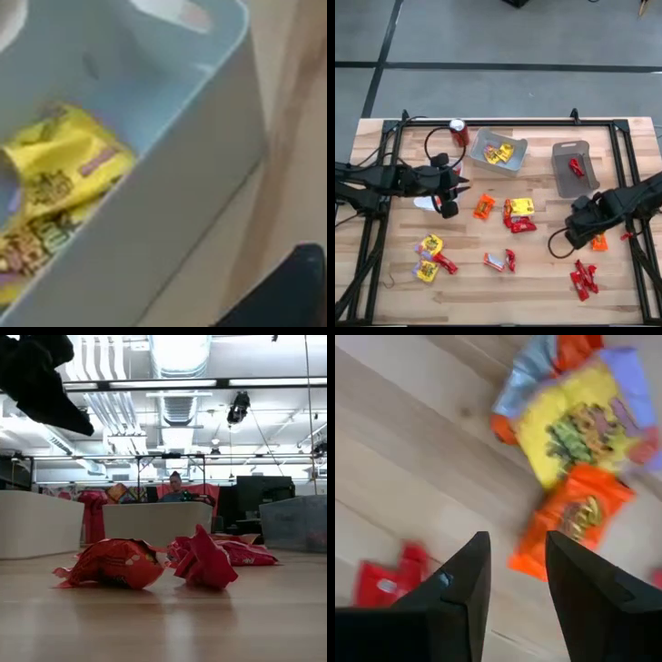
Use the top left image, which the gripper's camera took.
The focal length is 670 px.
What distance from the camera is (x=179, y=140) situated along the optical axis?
271 mm

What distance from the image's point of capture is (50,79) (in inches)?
15.34

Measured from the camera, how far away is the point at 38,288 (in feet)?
0.796

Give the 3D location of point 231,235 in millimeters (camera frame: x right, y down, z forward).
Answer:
(33, 34, 321)

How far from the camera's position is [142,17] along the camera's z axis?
0.357 meters

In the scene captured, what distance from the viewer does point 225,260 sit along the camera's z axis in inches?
12.36

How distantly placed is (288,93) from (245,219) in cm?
8.0

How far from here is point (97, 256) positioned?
0.261 meters

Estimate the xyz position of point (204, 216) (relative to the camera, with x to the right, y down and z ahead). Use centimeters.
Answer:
(2.1, 2.5, 31.7)

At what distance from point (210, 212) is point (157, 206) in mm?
50

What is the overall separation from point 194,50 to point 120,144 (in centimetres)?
6.3

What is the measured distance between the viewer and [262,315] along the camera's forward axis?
0.078 meters

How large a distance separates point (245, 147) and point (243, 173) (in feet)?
0.054

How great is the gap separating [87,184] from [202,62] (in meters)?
0.084

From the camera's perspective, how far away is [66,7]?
0.375m

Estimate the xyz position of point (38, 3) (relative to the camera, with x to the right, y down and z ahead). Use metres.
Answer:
(-0.062, -0.083, 0.366)

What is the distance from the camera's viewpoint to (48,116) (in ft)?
1.272
